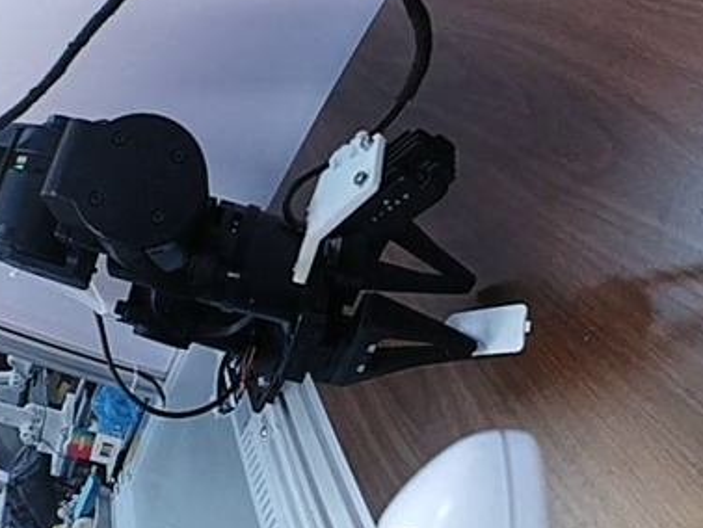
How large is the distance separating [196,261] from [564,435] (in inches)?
7.81

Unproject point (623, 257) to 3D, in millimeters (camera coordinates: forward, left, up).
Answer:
(292, -134, 2)

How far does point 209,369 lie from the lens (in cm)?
73.5

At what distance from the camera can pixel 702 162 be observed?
265mm

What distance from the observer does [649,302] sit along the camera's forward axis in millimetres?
270

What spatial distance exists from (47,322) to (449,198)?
2.024 ft

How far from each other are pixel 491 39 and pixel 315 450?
34.8 centimetres

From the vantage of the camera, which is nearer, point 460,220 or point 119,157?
point 119,157

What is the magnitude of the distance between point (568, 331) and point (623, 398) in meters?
0.052

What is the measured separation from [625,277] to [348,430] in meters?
0.243

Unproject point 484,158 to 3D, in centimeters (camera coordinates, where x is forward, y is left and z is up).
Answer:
(41.7, -9.0, 7.1)

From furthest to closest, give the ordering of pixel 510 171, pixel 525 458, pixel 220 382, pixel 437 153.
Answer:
pixel 220 382
pixel 510 171
pixel 437 153
pixel 525 458

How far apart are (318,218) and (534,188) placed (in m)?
0.145

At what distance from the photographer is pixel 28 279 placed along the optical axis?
29.92 inches

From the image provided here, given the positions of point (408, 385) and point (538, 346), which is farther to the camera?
point (408, 385)

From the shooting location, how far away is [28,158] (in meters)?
0.307

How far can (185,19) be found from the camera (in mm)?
667

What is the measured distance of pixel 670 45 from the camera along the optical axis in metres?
0.301

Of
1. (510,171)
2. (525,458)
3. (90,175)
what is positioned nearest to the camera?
(525,458)

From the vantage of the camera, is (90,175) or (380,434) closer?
(90,175)

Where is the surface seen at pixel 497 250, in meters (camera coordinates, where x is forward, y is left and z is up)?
(0.376, -0.088, 0.008)

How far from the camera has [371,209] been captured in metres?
0.276

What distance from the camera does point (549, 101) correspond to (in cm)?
37.7
